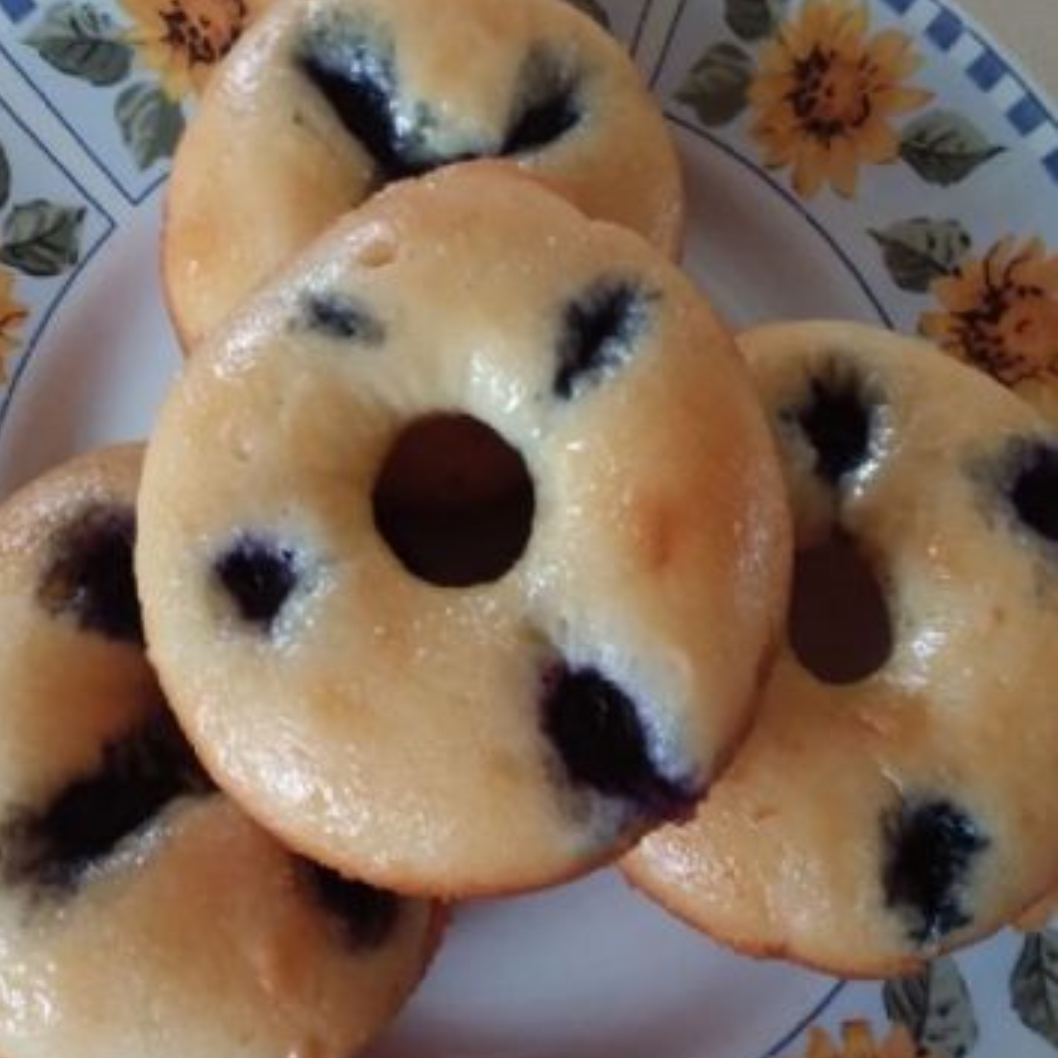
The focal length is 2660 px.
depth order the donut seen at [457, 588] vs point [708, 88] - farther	Point [708, 88].
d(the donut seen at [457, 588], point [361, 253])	4.0 centimeters.
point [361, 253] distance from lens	30.8 centimeters.
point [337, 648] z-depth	29.6 centimeters.
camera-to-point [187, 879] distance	31.5 centimeters.
